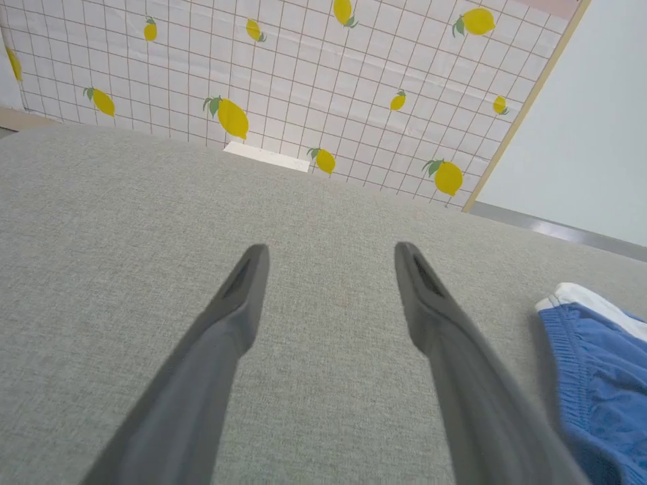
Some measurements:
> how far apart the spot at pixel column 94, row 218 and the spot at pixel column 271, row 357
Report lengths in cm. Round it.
16
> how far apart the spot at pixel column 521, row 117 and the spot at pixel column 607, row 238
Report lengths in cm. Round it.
74
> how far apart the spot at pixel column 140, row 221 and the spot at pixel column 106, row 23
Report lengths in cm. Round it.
74
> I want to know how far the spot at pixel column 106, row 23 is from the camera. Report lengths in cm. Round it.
69
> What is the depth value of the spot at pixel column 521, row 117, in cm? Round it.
76
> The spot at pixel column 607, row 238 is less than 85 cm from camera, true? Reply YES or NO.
NO
